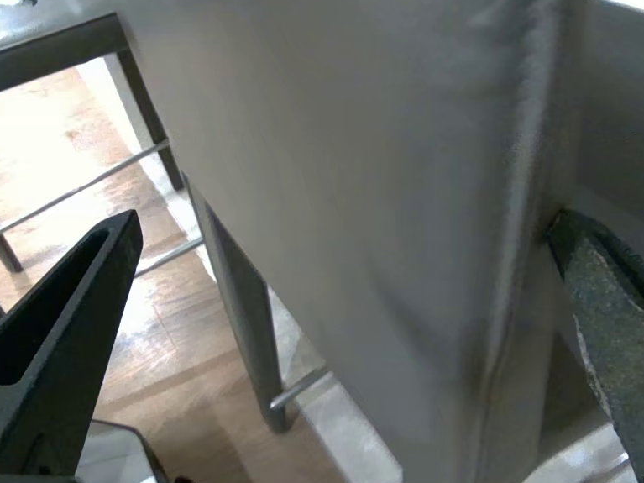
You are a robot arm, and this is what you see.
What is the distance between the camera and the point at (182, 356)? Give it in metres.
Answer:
0.949m
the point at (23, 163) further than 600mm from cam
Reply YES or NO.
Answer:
YES
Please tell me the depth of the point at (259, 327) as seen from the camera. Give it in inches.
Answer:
25.3in
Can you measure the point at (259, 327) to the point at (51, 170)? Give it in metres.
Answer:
1.009m
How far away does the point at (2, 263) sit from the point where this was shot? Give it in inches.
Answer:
45.8in
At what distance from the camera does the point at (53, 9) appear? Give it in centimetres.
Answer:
62.0cm
